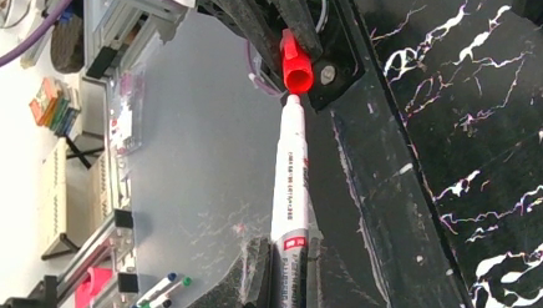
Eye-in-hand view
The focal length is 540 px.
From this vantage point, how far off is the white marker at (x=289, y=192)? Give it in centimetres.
That's 15.9 cm.
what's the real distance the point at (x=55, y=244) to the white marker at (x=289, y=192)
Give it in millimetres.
My estimate is 2517 mm.
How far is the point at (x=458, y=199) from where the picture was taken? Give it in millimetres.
398 mm or so.
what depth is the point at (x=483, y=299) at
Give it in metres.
The point at (x=483, y=299) sits about 0.363 m away.
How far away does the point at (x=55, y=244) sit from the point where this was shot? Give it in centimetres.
245.4 cm, roughly.
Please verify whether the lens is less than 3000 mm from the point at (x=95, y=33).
yes
